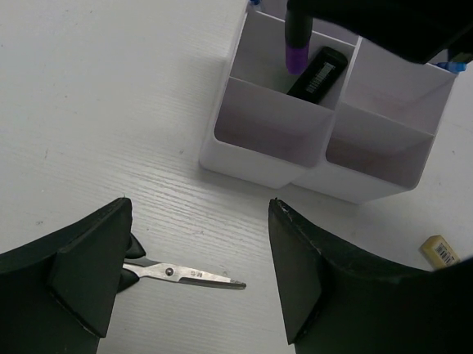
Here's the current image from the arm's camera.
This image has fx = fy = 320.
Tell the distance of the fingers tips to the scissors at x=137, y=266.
Close to 6.3 in.
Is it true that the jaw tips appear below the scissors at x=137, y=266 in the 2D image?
No.
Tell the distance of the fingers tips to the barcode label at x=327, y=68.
Close to 7.3 in.
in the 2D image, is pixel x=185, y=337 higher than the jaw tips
No.
